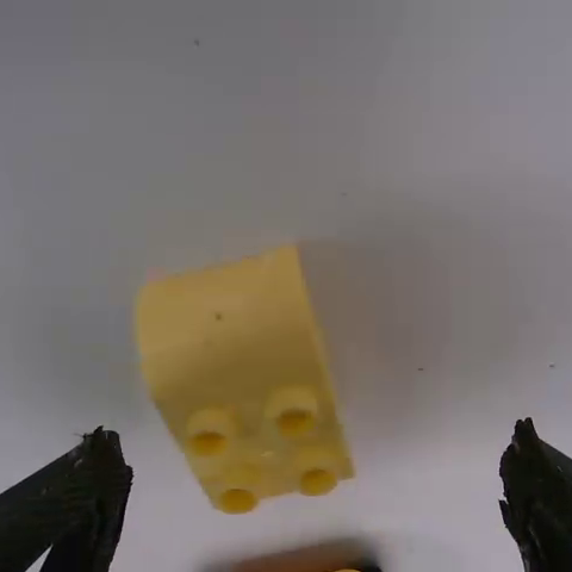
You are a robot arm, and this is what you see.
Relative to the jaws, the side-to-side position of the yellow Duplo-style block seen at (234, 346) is 0.5 in to the left.
